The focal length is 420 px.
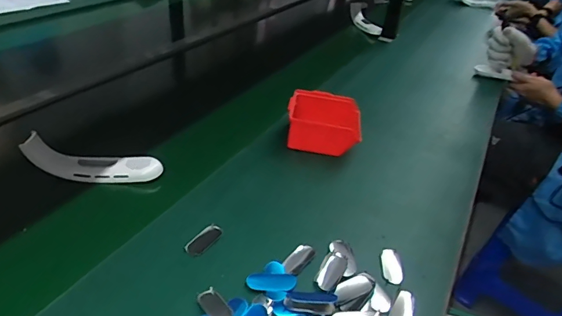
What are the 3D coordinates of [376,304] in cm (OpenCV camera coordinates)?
(11.3, 17.3, 50.0)

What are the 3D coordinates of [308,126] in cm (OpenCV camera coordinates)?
(4.8, -5.5, 73.3)

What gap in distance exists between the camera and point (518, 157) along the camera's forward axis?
42.39 inches

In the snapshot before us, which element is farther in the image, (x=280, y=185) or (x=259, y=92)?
(x=259, y=92)

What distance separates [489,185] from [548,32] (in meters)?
0.67

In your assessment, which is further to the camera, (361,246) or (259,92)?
(259,92)

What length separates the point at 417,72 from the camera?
1.15 meters

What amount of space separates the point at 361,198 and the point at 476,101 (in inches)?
21.41

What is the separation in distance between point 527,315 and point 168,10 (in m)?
1.61

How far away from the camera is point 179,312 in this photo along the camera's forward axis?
466 mm

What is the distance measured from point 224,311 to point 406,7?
1540mm

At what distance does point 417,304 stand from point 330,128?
324 millimetres

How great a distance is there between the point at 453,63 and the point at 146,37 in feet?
4.16

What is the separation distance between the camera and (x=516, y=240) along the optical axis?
1.11 metres

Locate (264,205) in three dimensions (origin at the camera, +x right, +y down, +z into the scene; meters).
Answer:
(-0.024, 0.070, 0.620)

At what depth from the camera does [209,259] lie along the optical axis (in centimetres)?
54.2

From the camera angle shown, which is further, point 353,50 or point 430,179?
point 353,50

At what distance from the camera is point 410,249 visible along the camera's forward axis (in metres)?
0.59

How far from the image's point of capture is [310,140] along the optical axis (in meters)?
0.74

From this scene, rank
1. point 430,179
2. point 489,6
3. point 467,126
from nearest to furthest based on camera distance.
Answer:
point 430,179, point 467,126, point 489,6

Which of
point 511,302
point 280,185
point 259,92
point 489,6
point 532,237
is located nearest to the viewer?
point 280,185

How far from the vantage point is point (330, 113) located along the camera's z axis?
740 mm

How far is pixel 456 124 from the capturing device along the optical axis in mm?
886
